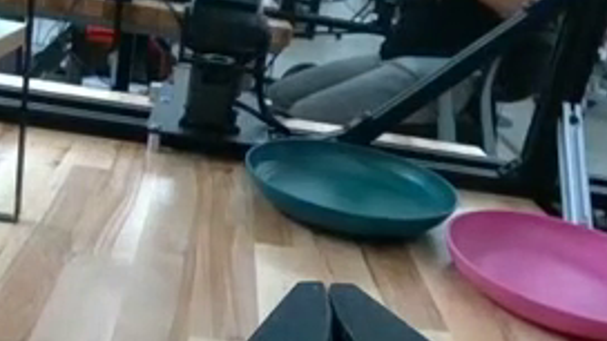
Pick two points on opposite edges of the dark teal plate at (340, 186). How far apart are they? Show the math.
Real size ≈ 18.9 cm
Opposite edges: (248, 170), (452, 210)
Size in the image = √((452 − 248)² + (210 − 170)²) = 208 px
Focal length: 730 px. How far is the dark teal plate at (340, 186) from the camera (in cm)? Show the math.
Distance from the camera = focal length × real size ÷ size in the image = 730 × 18.9 ÷ 208 = 66.3 cm
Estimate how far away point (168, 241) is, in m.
0.556
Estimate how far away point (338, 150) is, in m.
0.741
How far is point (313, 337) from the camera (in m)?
0.083
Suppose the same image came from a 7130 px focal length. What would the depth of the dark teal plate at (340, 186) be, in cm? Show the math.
Distance from the camera = focal length × real size ÷ size in the image = 7130 × 18.9 ÷ 208 = 647.9 cm
